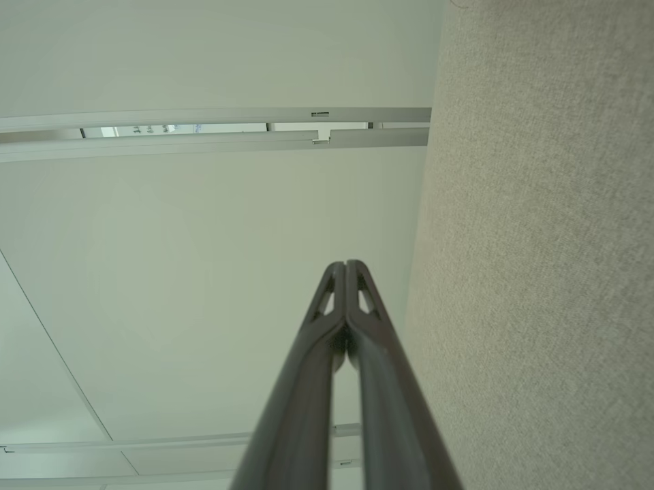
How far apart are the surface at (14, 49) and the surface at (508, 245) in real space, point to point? 33.4 in.
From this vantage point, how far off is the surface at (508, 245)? 8.5 in.
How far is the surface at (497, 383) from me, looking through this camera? 9.2 in.
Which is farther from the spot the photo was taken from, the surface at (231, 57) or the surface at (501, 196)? The surface at (231, 57).
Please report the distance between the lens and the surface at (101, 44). 23.0 in.
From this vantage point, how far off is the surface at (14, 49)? 22.8 in.
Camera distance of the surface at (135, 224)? 30.0 in.
